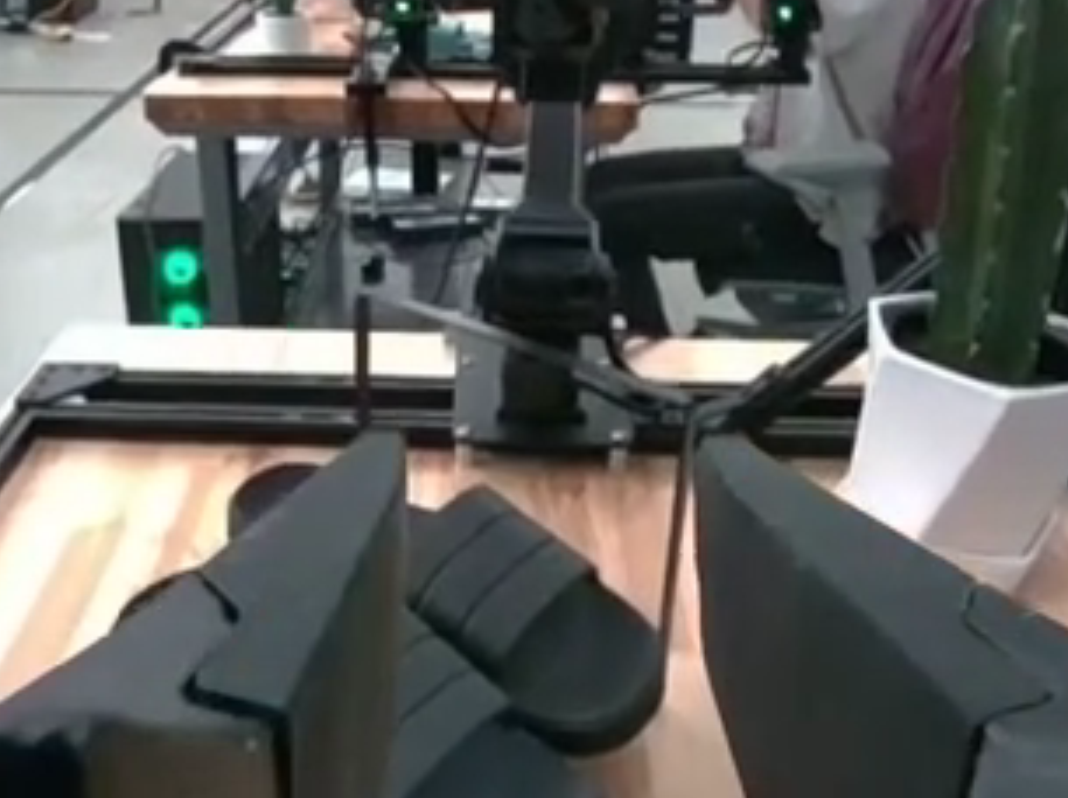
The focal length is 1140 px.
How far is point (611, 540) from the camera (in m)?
0.73
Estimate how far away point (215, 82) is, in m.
1.93
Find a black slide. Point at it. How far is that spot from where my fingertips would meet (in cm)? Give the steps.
Where the fingertips would meet: pixel (567, 495), depth ~ 11.0 cm
Black slide: pixel (505, 589), depth ~ 52.7 cm
Ahead = object depth - fingertip depth = 52.7 - 11.0 = 41.7 cm
Right of the fingertips ~ 1.0 cm
Down from the fingertips ~ 11.7 cm
Straight-line distance = sqrt(ahead**2 + right**2 + down**2) = sqrt(41.7**2 + 1.0**2 + 11.7**2) = 43.3 cm
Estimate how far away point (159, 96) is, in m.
1.86
